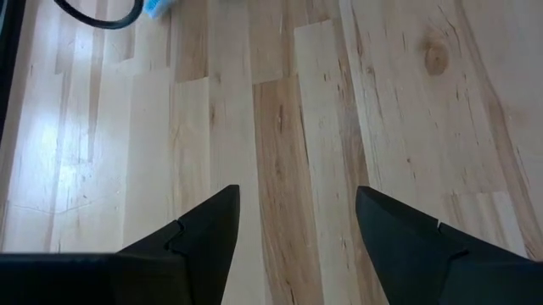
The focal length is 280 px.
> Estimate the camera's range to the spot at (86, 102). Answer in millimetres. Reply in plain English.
Relative to the camera, the spot at (86, 102) sits at a depth of 303 millimeters.
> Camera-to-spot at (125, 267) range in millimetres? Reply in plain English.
The distance from the camera to the spot at (125, 267) is 39 millimeters.
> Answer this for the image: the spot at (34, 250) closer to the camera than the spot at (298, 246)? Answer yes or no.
No.
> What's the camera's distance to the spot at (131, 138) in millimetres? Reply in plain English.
The estimated depth of the spot at (131, 138) from the camera is 275 millimeters.
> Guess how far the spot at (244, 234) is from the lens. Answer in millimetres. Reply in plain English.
The camera is separated from the spot at (244, 234) by 223 millimeters.
